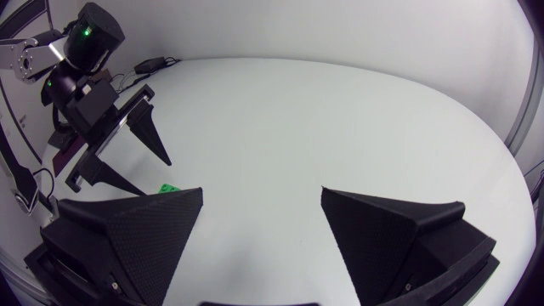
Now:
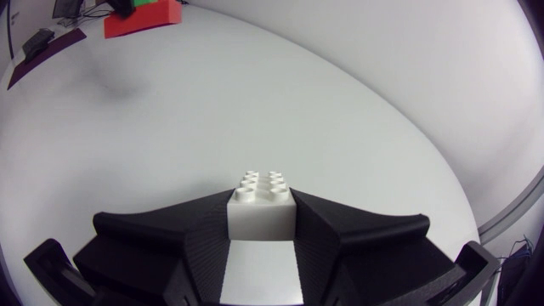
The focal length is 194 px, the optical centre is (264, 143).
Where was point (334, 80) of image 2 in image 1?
[319, 75]
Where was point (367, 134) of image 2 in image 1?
[355, 105]
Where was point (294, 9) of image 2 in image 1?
[266, 31]
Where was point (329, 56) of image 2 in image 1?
[310, 56]
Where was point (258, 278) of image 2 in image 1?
[289, 224]
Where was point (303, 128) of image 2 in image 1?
[299, 122]
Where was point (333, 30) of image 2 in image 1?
[303, 33]
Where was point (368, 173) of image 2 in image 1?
[361, 134]
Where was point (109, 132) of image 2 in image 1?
[167, 172]
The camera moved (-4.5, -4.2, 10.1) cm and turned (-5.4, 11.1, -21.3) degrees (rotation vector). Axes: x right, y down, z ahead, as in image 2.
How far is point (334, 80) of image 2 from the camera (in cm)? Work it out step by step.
Match in image 1: (319, 75)
Lens distortion: too large to triangulate
Depth ~ 46.5 cm
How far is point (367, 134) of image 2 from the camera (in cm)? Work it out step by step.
Match in image 1: (355, 105)
Lens distortion: too large to triangulate
Depth ~ 34.5 cm
